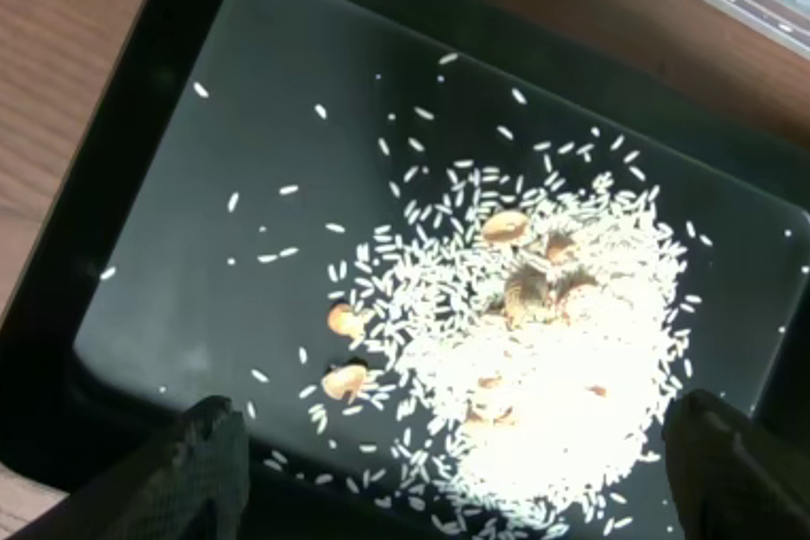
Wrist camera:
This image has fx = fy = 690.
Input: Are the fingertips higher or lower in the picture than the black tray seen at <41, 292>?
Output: The fingertips are lower in the picture.
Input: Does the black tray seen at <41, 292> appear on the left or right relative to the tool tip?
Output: Easy: left.
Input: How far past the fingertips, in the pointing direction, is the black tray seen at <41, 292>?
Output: It's 109 mm.
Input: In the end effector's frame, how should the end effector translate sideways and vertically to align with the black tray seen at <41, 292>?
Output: You'd move 129 mm to the left and 54 mm down.
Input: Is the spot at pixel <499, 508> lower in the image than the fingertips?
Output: Yes.
